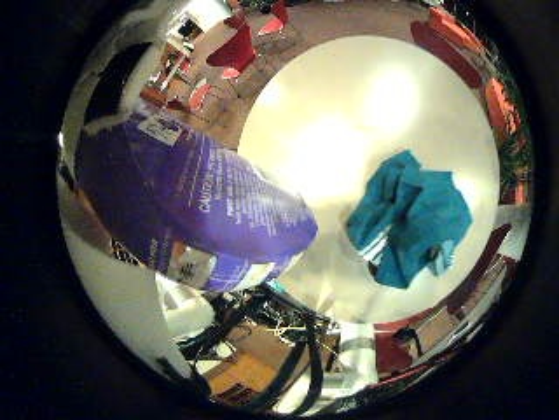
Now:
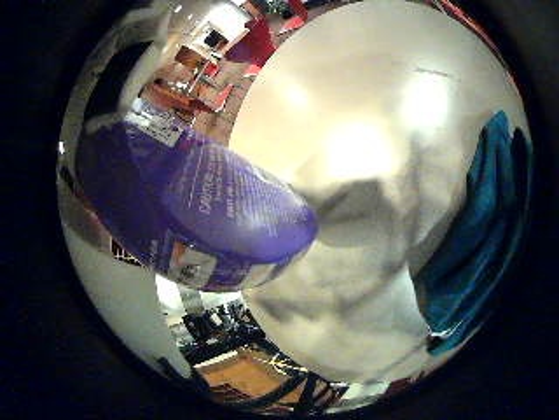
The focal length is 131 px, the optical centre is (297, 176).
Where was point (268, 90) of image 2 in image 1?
[265, 123]
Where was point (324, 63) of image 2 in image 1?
[303, 113]
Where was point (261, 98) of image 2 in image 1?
[260, 129]
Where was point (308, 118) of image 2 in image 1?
[294, 151]
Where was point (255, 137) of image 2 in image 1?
[260, 158]
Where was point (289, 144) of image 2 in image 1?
[284, 165]
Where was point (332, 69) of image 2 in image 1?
[308, 119]
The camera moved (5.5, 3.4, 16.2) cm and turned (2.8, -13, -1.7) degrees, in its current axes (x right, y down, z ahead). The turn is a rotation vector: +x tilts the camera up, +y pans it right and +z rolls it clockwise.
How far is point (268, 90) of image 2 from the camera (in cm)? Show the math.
Same point in image 1: (265, 123)
Lens distortion: too large to triangulate
Estimated depth: about 23.9 cm
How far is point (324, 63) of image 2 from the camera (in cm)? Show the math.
Same point in image 1: (303, 113)
Lens distortion: too large to triangulate
Estimated depth: about 17.7 cm
